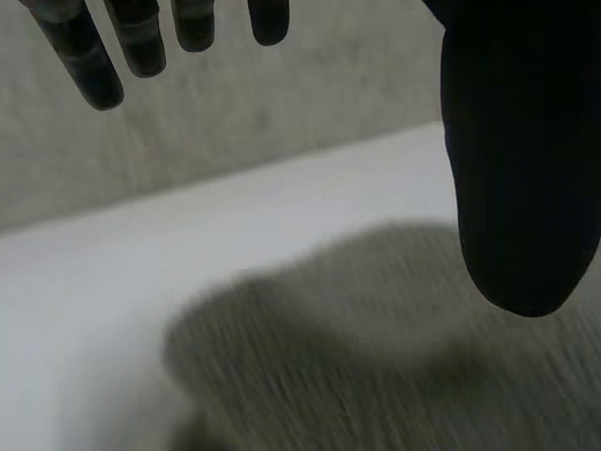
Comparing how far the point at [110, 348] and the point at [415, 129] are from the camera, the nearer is the point at [110, 348].
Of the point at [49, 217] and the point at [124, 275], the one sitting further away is the point at [49, 217].
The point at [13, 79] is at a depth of 53 centimetres.
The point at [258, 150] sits 71 centimetres from the camera.
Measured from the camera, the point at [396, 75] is 81 centimetres away.
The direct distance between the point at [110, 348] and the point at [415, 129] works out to 68 centimetres.
